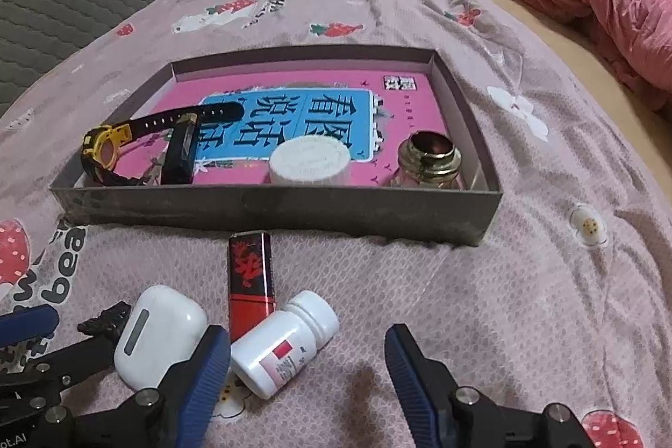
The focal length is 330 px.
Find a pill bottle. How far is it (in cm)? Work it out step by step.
Location: (281, 345)
Edges: (264, 319), (305, 365)
Span in the image = √((305 - 264)² + (365 - 319)²) = 62 px
Real span ≈ 2.5 cm
Depth = focal length · real span / span in the image = 330 · 2.5 / 62 = 13.3 cm
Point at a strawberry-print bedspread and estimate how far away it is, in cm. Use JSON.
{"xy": [580, 303], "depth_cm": 14.3}
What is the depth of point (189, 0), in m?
0.569
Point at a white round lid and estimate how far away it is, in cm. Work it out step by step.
Location: (320, 160)
Edges: (269, 158), (350, 160)
Span in the image = √((350 - 269)² + (160 - 158)²) = 81 px
Real span ≈ 4.8 cm
Depth = focal length · real span / span in the image = 330 · 4.8 / 81 = 19.6 cm
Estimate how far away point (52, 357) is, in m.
0.110
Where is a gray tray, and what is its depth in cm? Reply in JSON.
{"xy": [409, 213], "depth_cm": 16.1}
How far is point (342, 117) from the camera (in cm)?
25.0
